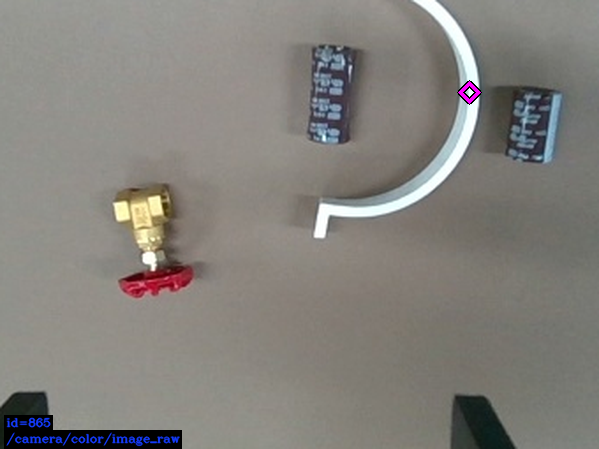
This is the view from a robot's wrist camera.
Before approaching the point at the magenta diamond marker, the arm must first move 12.3 centimetres to the right and 9.1 centimetres up.
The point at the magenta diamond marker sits 43.9 centimetres from the camera.
